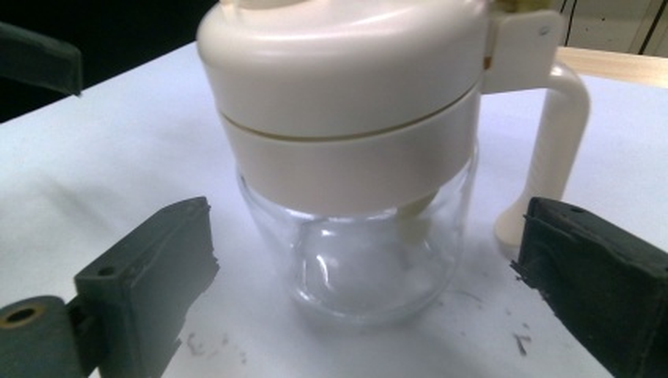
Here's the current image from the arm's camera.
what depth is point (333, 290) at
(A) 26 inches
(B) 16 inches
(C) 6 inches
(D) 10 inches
(C) 6 inches
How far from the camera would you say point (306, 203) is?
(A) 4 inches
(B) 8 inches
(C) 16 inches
(A) 4 inches
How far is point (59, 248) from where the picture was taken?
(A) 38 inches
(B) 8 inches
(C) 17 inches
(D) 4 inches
(B) 8 inches
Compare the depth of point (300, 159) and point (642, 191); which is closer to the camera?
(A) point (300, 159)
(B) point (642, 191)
(A) point (300, 159)
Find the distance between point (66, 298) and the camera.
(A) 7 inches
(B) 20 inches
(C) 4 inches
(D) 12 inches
(A) 7 inches
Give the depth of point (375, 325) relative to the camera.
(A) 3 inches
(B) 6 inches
(B) 6 inches
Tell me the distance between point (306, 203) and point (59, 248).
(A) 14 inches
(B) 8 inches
(B) 8 inches
